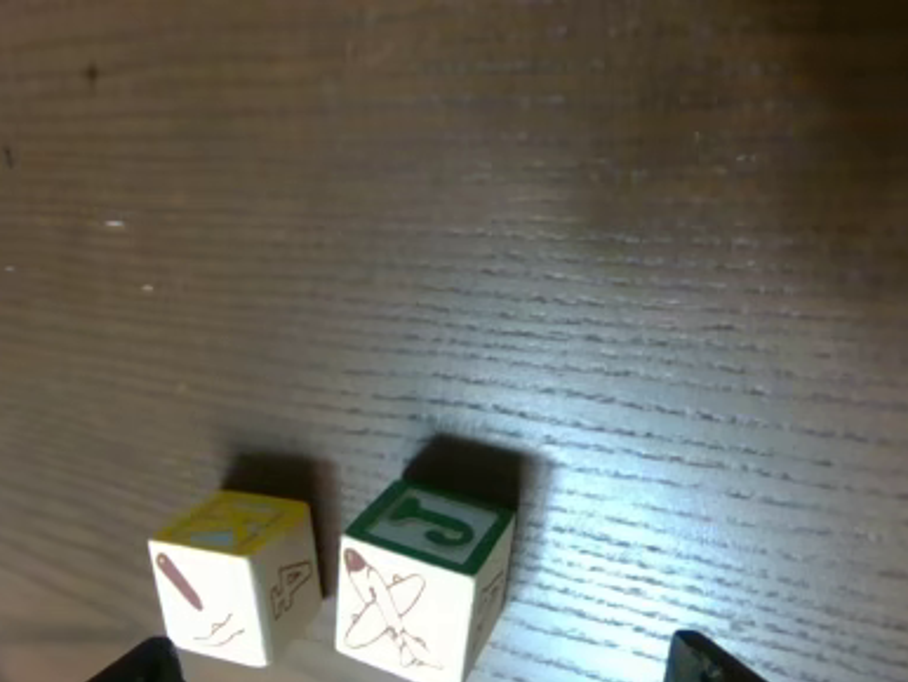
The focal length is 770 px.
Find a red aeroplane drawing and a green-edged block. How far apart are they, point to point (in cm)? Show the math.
Red aeroplane drawing: at (394, 596), depth ≈ 15.5 cm
Green-edged block: at (429, 525), depth ≈ 16.2 cm
Gap in the image plane ≈ 1.5 cm
Depth gap = 16.2 - 15.5 = 0.7 cm
Total distance = √(gap in the image plane² + depth gap²) = √(1.5² + 0.7²) = 1.7 cm
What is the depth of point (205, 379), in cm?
19.6
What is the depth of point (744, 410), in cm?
14.3
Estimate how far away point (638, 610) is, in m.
0.166
